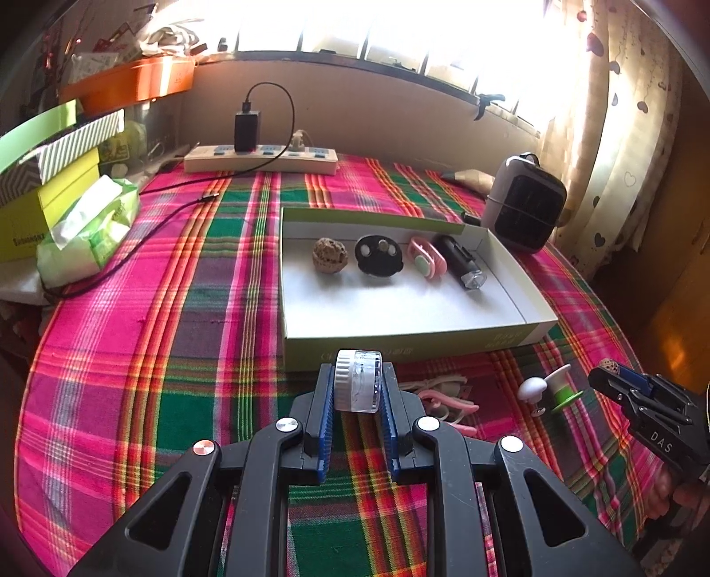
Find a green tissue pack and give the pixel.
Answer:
[88,226]

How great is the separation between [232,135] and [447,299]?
0.56m

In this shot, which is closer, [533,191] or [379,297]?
[379,297]

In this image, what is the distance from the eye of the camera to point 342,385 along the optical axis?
10.6 cm

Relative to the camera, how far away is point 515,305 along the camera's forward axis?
264 millimetres

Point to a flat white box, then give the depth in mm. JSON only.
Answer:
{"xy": [399, 311], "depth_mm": 221}

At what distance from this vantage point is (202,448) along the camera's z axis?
6.1 centimetres

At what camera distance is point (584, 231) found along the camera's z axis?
2.252ft

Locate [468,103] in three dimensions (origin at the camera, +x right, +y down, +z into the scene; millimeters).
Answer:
(276, -481, 491)

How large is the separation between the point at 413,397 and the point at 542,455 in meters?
0.16

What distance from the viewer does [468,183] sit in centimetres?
51.4

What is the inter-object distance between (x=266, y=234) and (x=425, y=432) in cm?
23.8

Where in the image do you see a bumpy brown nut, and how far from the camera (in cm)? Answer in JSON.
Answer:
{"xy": [329, 254], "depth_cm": 21.7}

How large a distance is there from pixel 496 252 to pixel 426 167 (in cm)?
42.8

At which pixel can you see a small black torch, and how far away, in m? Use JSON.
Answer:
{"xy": [462, 263], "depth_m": 0.259}

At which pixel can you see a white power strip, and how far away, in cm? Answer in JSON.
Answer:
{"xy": [261, 159], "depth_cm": 36.6}

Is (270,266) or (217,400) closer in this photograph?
(217,400)

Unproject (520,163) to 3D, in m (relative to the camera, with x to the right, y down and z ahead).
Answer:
(0.224, -0.188, 0.286)

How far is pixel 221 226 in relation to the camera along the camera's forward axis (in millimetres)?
258

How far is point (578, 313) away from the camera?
29.6cm

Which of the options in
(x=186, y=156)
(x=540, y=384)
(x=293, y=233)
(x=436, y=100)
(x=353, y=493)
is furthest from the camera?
(x=436, y=100)

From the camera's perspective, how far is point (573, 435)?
162 millimetres

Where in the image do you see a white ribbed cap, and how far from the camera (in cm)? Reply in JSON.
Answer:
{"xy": [358, 381], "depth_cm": 10.7}
